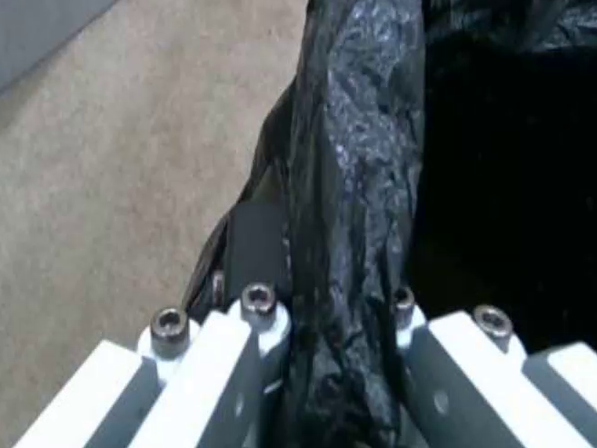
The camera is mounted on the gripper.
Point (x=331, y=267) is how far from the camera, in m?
0.093 metres

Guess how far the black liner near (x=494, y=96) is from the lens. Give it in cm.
19.4 centimetres

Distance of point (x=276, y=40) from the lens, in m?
0.741 metres

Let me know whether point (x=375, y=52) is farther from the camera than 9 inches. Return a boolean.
False

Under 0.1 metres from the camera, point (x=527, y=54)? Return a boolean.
False

